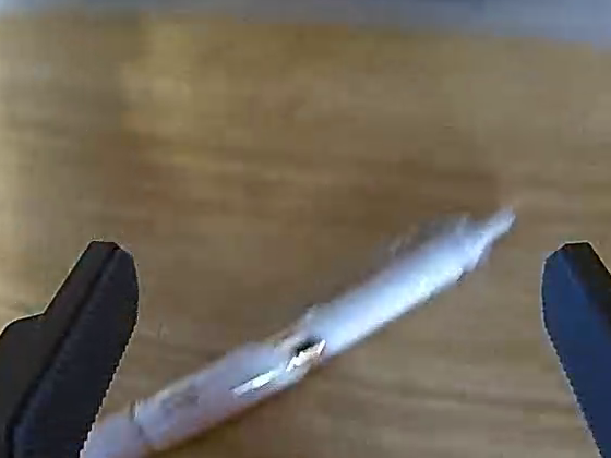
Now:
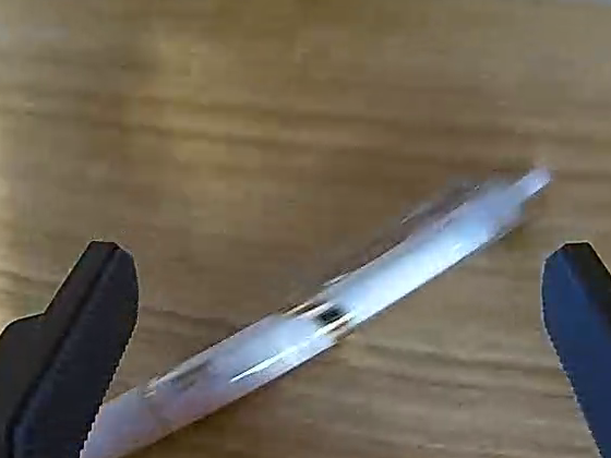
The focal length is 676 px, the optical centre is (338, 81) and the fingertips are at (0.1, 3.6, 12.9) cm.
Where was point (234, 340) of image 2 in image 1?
[226, 362]
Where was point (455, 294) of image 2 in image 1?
[427, 330]
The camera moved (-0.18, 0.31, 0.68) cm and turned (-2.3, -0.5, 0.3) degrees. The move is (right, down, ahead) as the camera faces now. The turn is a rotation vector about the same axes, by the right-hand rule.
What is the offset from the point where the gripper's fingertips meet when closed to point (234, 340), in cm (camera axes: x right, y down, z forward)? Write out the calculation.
Match in image 1: (226, 362)
Lens distortion: too large to triangulate
Estimated depth ≈ 12.2 cm
Right of the camera ≈ -2.0 cm
Down from the camera ≈ 5.0 cm
Offset = (right, down, depth) - fingertips = (-2.0, 5.0, 12.2) - (0.1, 3.6, 12.9) = (-2.1, 1.4, -0.7) cm
Between the fingers? maybe
